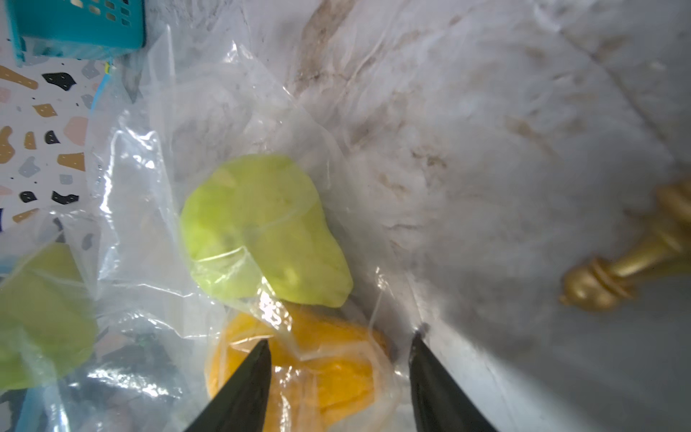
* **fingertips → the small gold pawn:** 84 millimeters
